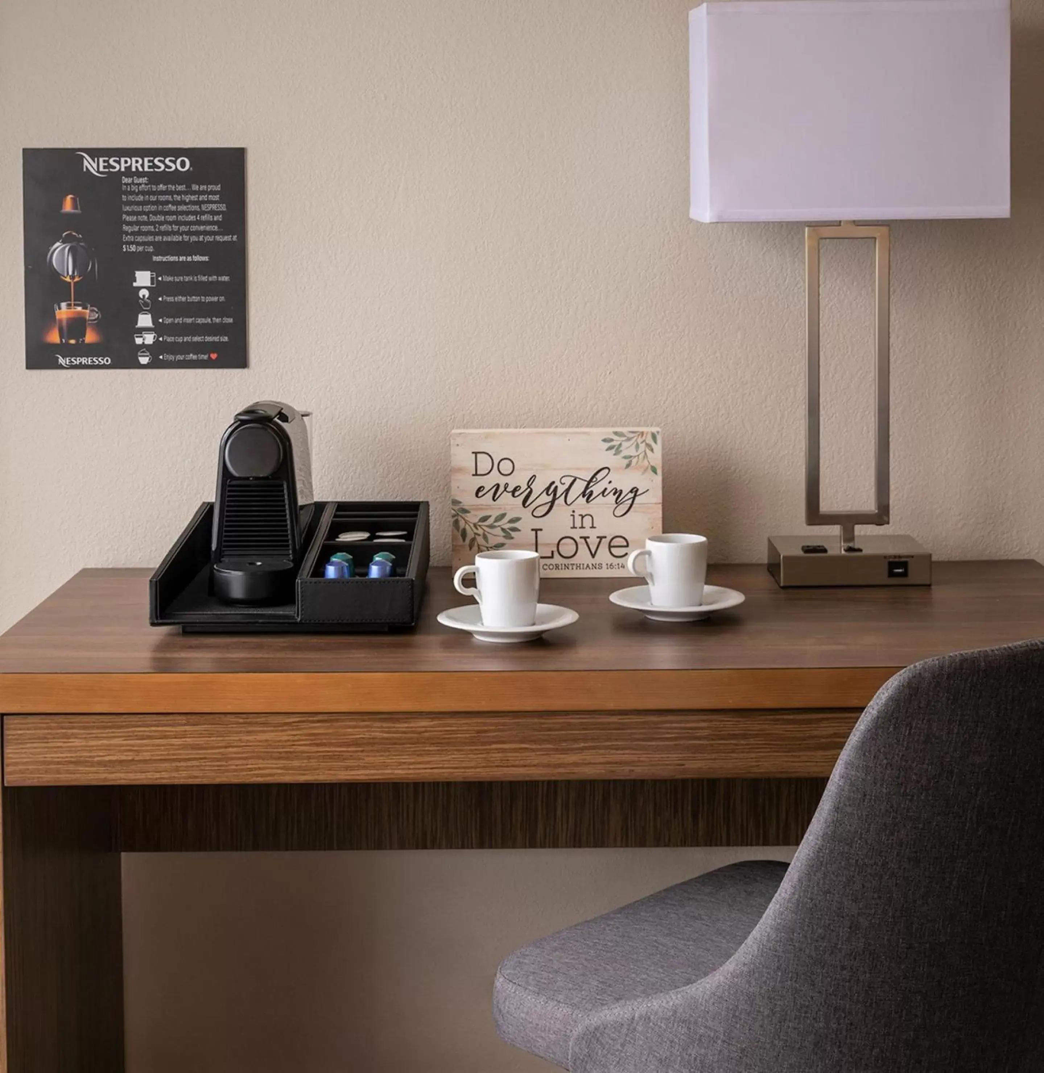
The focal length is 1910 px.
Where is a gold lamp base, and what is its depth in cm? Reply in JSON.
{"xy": [846, 543], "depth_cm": 210.2}
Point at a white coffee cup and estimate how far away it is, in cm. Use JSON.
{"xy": [503, 586], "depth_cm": 183.2}
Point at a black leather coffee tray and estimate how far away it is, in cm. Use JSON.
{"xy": [310, 583], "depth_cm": 185.8}
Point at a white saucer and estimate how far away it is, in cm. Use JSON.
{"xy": [677, 613], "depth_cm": 189.7}
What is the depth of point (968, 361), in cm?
220.9
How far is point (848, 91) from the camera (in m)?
1.949
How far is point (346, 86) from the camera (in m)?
2.150
